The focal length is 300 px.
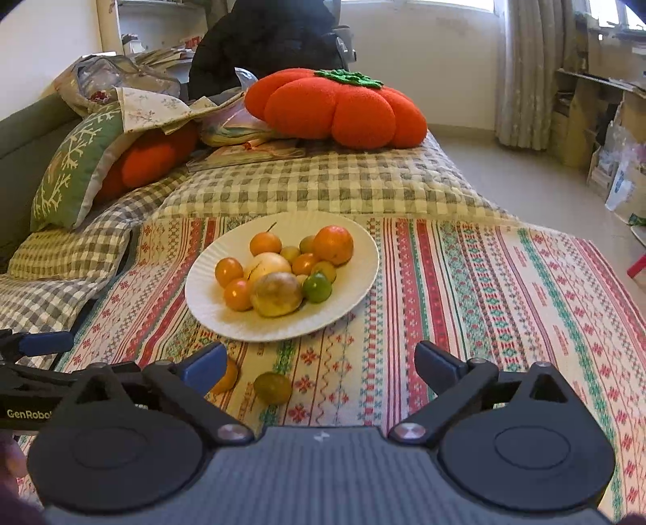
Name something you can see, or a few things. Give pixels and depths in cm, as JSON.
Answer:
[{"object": "white ribbed plate", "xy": [355, 291], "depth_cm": 28.1}, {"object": "small greenish fruit", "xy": [273, 388], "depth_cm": 23.0}]

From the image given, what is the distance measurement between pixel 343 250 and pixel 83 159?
20.73 inches

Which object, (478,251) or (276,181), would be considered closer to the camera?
(478,251)

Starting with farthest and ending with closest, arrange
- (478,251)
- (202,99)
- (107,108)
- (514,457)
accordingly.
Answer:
(202,99) → (107,108) → (478,251) → (514,457)

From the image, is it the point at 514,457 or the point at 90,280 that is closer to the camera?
the point at 514,457

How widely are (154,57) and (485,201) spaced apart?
4.903 feet

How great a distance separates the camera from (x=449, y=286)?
0.325m

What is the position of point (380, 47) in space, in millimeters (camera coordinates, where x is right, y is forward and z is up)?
(427, 1634, 1599)

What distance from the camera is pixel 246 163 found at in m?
0.523

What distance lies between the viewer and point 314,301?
29.4 cm

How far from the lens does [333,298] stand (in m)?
0.294

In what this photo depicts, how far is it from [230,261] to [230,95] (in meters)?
0.758

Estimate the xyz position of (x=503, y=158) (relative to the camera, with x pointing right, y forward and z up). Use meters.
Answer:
(1.207, 1.606, 0.765)

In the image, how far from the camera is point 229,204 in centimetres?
43.8

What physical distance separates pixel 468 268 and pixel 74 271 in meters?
0.623

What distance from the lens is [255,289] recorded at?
0.270 metres

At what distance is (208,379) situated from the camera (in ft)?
0.352

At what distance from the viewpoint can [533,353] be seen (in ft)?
0.771
